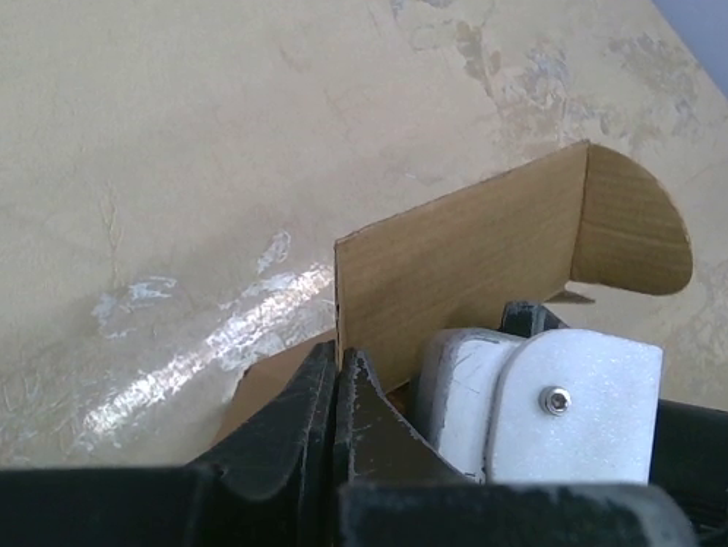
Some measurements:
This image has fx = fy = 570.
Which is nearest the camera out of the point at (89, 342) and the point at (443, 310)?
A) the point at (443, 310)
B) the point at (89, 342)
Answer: A
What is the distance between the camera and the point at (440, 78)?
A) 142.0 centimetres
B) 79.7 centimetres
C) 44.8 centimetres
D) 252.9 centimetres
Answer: C
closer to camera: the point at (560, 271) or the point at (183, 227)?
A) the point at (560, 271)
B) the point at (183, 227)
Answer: A
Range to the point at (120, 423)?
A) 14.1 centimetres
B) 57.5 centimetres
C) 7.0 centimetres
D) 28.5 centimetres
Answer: D
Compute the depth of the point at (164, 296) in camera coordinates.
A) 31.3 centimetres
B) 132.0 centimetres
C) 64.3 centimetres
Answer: A
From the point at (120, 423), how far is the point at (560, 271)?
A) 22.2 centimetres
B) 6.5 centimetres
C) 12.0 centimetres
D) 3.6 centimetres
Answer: A
